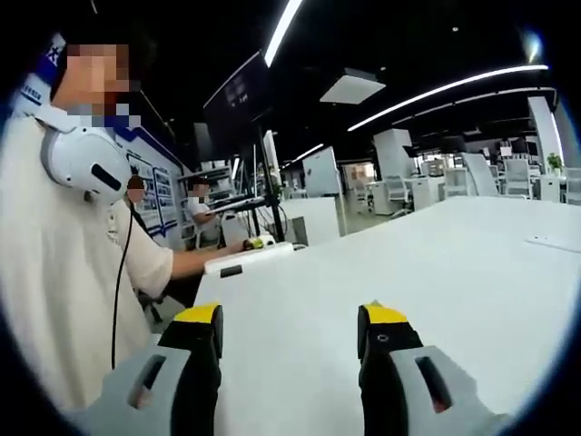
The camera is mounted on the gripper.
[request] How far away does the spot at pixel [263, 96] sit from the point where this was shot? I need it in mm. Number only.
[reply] 725
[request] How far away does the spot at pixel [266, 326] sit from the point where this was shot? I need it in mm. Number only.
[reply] 202
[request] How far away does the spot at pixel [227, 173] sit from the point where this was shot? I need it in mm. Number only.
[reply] 4528
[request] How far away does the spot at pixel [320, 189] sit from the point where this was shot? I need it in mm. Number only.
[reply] 2642
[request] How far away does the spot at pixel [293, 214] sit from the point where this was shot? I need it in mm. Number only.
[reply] 1951
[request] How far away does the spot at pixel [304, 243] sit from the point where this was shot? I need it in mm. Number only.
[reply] 2005
